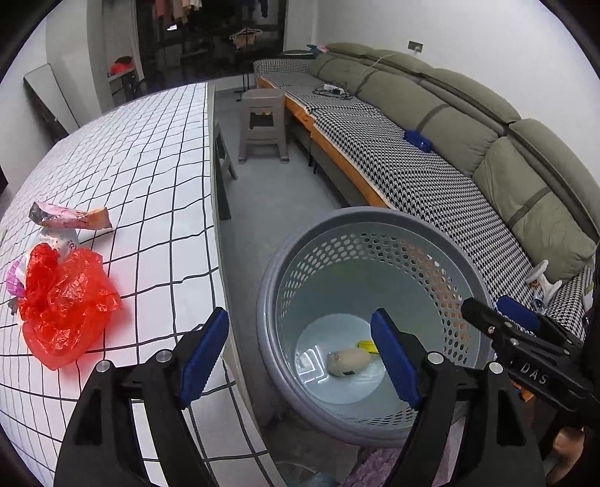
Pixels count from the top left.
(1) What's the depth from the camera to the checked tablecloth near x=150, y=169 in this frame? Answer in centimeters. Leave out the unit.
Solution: 27.5
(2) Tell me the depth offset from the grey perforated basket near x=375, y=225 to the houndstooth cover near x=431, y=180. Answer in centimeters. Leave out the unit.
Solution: 52.3
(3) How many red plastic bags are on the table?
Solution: One bag
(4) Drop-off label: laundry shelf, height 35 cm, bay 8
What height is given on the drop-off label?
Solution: The label gives a height of 35 cm.
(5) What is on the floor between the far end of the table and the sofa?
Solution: It is a grey plastic stool.
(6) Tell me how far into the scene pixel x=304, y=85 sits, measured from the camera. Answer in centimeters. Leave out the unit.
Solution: 166.8
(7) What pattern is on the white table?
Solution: It has a grid of dark lines.
